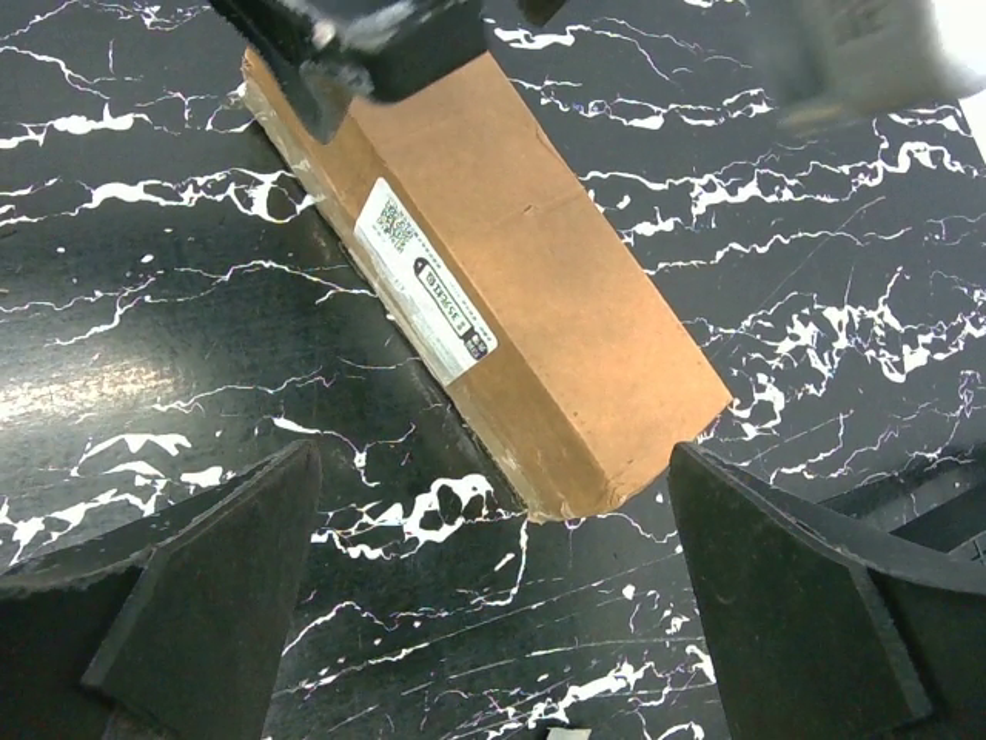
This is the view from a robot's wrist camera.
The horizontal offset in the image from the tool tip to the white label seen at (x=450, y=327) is 0.017 meters left.
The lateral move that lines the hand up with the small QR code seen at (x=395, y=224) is 0.038 meters left.
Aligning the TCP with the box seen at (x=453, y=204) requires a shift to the left.
